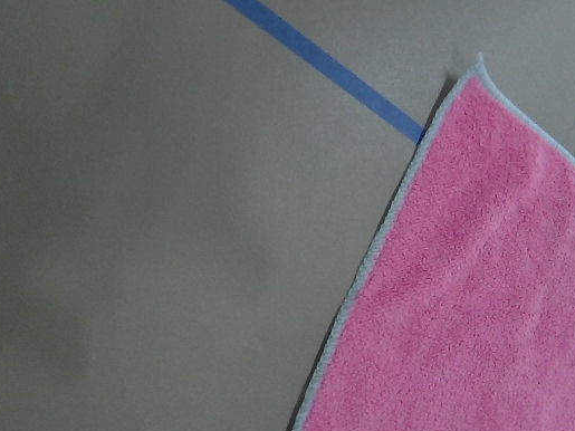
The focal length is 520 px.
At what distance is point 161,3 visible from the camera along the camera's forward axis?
0.703 ft

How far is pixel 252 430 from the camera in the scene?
224 millimetres

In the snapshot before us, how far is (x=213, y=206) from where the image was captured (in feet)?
0.72

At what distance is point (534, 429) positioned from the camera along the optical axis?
290 mm

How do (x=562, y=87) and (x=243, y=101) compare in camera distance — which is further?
(x=562, y=87)

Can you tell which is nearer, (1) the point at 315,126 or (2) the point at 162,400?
(2) the point at 162,400

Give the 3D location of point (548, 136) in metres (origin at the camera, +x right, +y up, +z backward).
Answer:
(0.155, 0.047, -0.304)

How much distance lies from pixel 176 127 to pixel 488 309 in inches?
7.42

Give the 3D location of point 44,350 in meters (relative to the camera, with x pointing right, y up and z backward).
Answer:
(-0.089, -0.049, -0.191)

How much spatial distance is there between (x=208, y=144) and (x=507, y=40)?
19.1 cm

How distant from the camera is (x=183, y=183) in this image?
21.5 cm

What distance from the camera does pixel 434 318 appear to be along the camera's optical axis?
0.26 meters

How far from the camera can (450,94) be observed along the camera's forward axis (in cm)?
27.0

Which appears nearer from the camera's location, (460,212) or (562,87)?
(460,212)

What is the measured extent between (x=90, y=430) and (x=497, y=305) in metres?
0.21

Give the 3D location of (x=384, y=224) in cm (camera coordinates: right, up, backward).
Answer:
(4.8, -0.5, -25.4)

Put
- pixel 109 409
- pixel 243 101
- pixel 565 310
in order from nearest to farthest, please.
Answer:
pixel 109 409
pixel 243 101
pixel 565 310

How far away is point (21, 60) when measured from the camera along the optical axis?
19.2 cm

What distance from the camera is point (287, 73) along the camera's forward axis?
0.24 m

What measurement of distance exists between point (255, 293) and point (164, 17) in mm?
121

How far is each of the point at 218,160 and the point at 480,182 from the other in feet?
0.48

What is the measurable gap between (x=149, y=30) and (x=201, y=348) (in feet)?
0.43

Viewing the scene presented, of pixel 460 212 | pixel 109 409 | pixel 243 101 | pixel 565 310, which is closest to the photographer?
pixel 109 409
